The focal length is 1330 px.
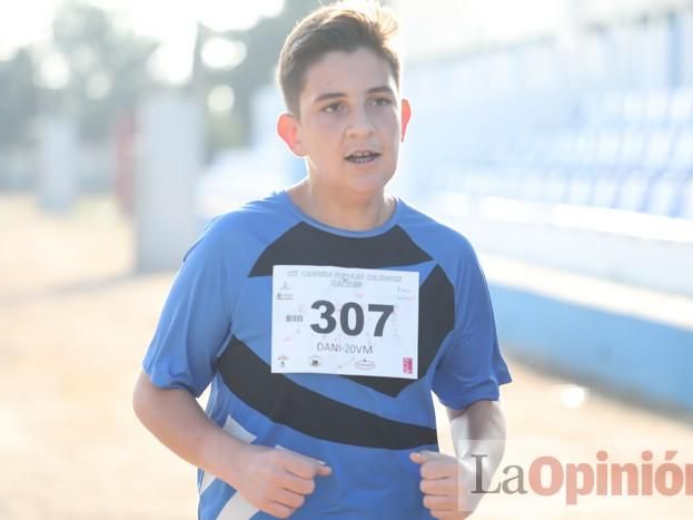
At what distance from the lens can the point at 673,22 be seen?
15849 millimetres

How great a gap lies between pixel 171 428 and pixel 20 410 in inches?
274

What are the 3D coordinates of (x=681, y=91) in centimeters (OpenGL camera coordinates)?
(342, 172, -1356)

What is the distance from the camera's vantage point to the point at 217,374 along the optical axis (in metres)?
2.53

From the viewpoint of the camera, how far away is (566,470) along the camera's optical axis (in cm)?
642

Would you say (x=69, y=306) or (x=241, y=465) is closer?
(x=241, y=465)

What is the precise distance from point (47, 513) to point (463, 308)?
13.8 ft

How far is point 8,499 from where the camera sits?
21.6 ft

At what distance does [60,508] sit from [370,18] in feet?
14.3

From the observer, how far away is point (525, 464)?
696cm

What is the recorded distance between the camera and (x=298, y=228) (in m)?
2.52

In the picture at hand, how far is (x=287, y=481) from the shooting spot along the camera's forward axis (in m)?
2.29

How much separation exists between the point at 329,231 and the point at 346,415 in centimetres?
36

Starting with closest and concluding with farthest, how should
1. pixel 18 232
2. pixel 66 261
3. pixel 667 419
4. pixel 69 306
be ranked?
1. pixel 667 419
2. pixel 69 306
3. pixel 66 261
4. pixel 18 232

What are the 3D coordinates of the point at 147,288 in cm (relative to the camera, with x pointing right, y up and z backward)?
(-273, -40, -1822)

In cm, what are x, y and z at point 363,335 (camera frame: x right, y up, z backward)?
(3, -14, -249)

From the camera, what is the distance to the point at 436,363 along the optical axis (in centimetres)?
256

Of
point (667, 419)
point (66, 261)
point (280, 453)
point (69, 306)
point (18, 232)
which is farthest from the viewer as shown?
point (18, 232)

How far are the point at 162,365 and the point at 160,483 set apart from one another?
4.64 meters

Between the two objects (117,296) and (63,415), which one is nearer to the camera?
(63,415)

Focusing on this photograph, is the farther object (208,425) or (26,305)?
(26,305)

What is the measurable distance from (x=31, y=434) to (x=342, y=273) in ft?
20.3

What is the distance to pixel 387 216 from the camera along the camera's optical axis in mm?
2600
